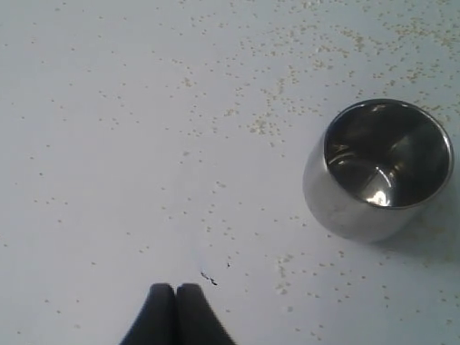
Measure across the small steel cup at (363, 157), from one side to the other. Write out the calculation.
Actual size ~ 6.6 cm
Edge pixels: (330, 124), (417, 211)
Size in the image = sqrt((417 - 330)**2 + (211 - 124)**2) = 123 px
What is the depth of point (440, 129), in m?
0.249
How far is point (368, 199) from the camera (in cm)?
30.8
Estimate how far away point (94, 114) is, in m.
0.371
